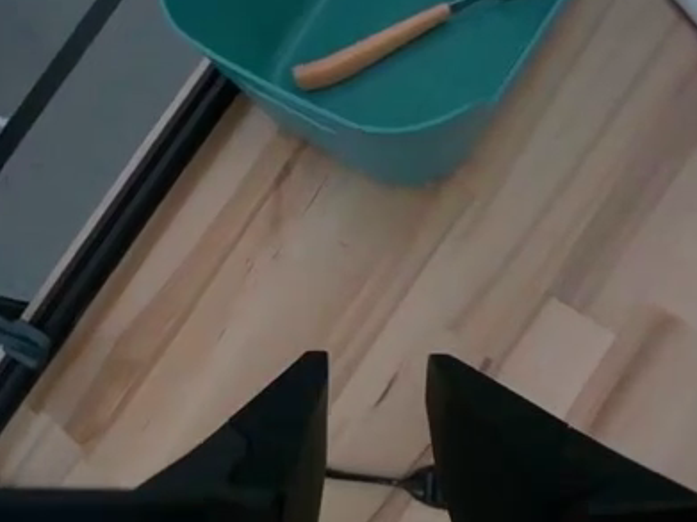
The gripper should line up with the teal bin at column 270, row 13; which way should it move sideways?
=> left
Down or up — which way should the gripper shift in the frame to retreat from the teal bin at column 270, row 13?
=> down
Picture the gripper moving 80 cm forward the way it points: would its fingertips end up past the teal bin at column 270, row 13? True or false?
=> true
